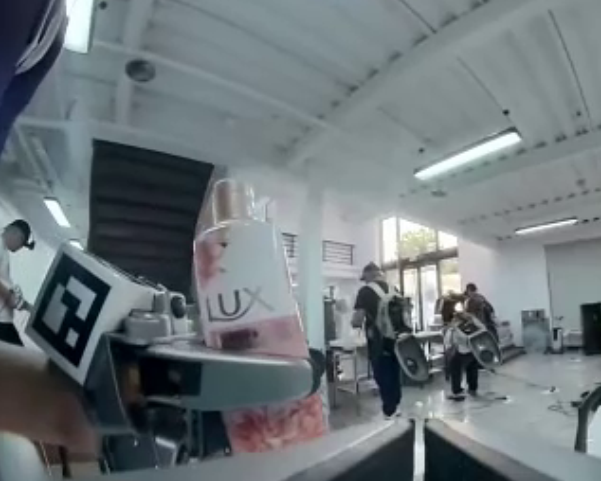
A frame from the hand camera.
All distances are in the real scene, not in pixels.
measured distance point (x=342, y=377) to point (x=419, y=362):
1.3 m
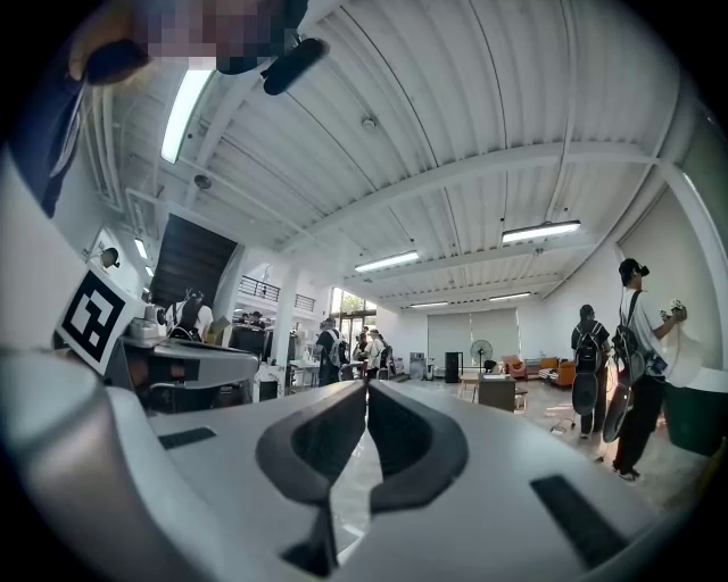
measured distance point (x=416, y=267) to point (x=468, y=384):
3.9 m
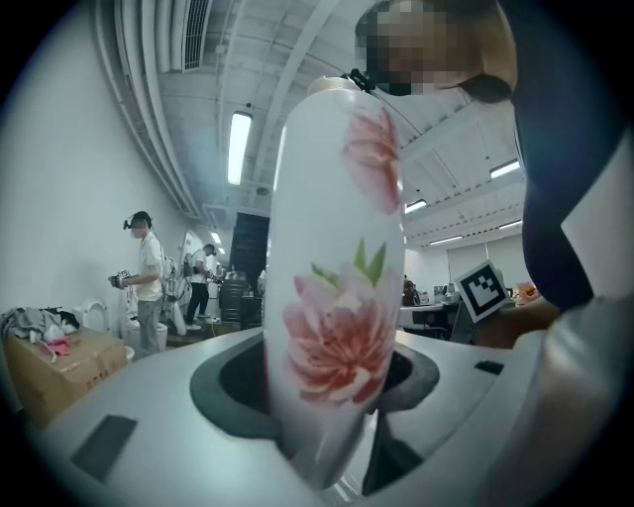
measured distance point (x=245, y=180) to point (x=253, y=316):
2.4 m
